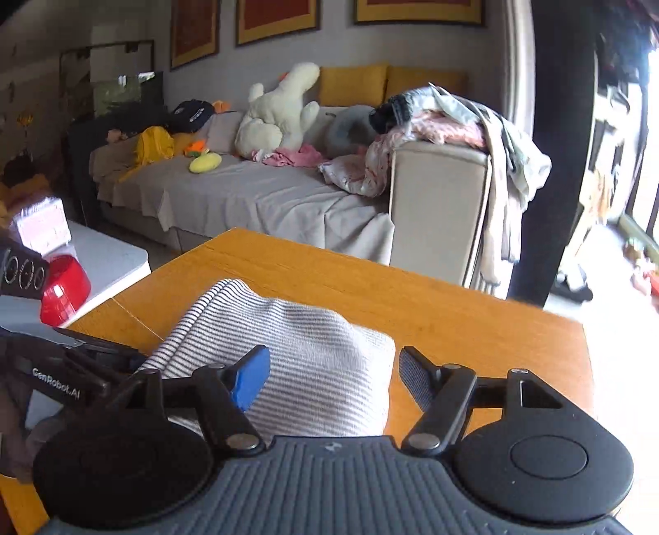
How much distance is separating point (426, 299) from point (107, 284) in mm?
698

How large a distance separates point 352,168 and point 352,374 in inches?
37.69

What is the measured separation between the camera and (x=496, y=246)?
81.0 cm

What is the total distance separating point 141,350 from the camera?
0.901 feet

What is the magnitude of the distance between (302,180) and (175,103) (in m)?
2.072

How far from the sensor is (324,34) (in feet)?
4.432

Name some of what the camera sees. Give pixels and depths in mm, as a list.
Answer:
- wooden desk [453, 313]: 337 mm

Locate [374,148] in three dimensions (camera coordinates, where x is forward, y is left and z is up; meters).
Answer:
(0.816, -0.118, 0.370)

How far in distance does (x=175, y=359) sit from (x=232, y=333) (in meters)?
0.036

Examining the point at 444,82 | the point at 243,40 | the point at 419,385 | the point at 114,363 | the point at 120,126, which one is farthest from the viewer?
the point at 120,126

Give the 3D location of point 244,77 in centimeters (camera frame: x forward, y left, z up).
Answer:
(172.5, 60.9, 138.7)

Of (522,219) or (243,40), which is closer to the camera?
(522,219)

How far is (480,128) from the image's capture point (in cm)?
65.5

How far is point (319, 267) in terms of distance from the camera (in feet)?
1.380

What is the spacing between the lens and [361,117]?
48.04 inches

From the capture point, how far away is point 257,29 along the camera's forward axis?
1500mm

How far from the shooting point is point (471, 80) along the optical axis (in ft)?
3.726

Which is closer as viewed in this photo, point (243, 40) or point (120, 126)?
point (243, 40)
